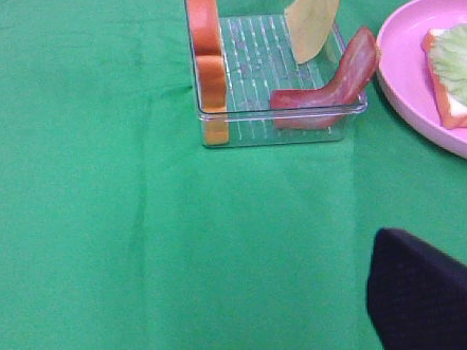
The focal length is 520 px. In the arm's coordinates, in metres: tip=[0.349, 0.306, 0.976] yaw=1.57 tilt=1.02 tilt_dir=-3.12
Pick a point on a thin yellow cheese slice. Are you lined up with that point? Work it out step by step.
Thin yellow cheese slice: pixel (312, 1)
Spot straight below the gripper: below the image
Error right in the image ~ 0.139 m
Error up in the image ~ 0.348 m
Image right, in the arm's axes = (cos(yaw), sin(yaw)) = (cos(1.57), sin(1.57)) = (0.001, 1.000)
Image up, in the arm's axes = (-sin(yaw), cos(yaw)) = (-1.000, 0.001)
Move = error right * image right + error up * image up = 0.139 * (0.001, 1.000) + 0.348 * (-1.000, 0.001) = (-0.348, 0.139) m
New position = tip + move = (0.349, 0.306) + (-0.348, 0.139) = (0.001, 0.445) m
Distance to move = sqrt((-0.348)**2 + 0.139**2) = 0.375 m
Lined up (within 0.02 m)? 0.375 >= 0.02, so no
